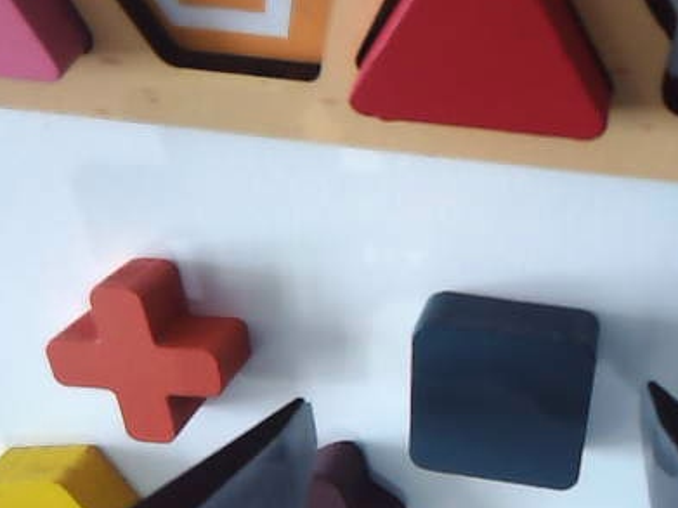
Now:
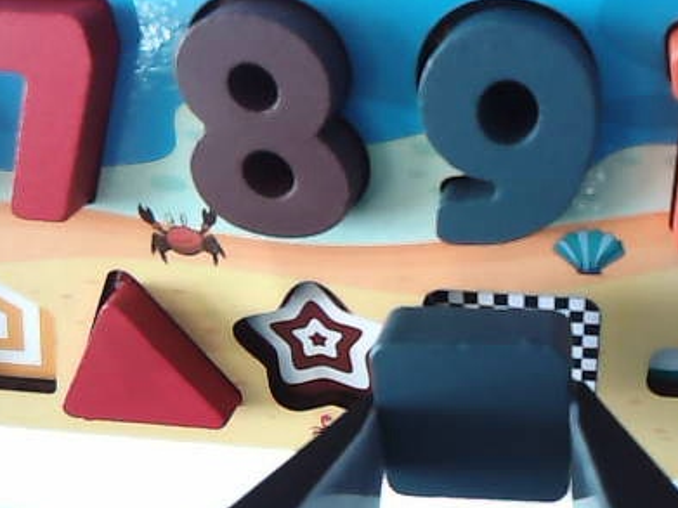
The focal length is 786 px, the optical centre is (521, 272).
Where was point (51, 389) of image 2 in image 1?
[306, 75]
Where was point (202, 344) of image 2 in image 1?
out of view
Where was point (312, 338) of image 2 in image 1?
out of view
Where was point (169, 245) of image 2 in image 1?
out of view
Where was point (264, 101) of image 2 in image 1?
out of view
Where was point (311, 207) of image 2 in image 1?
out of view
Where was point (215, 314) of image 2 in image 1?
out of view
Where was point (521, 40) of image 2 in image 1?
out of view
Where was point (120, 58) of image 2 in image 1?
out of view
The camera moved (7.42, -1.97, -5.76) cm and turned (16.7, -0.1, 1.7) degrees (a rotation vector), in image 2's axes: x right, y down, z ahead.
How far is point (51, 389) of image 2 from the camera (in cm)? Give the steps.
Match in image 1: (306, 75)
Lens distortion: small
With the camera's turn undone = (306, 75) rotated by (-16.7, 0.1, -1.7) degrees = (311, 314)
Disparity in x = 311 - 51 = 260 px
Pixels from centre = 311 - 521 = -210 px
Depth = (focal length × move right - pixels from centre × move ahead) / disparity = (786 × 7.42 - (-210) × (-5.76)) / 260 = (5832.12 - 1209.6) / 260 = 4622.52 / 260 = 17.8 cm
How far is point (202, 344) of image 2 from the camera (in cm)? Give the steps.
Match in image 1: out of view, so can't triangulate
Depth ≈ 16.6 cm
